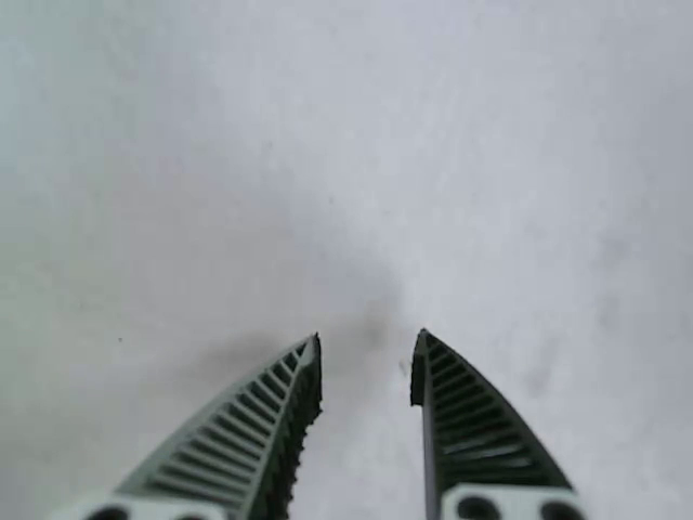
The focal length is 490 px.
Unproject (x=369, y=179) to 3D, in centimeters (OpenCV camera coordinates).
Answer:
(0.7, -2.3, 13.7)

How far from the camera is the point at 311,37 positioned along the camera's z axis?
5.43 inches

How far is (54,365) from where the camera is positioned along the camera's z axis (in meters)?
0.135

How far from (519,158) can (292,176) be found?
0.210 ft

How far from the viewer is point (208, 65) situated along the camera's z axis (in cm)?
13.7

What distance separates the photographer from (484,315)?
13.7 cm

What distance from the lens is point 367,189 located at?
0.451 ft

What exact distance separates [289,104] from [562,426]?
11.8cm

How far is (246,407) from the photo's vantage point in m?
0.100

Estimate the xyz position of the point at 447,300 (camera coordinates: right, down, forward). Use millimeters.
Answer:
(29, 11, 137)

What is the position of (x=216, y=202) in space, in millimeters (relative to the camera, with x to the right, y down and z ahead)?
(-36, -16, 136)

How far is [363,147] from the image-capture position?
0.451 feet

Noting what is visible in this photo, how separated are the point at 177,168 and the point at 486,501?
0.112 metres

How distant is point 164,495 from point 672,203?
0.480 feet

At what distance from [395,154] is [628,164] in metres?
0.066

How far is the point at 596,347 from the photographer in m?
0.138

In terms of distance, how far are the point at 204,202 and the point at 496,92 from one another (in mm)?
88

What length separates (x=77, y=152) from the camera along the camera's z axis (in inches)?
5.36
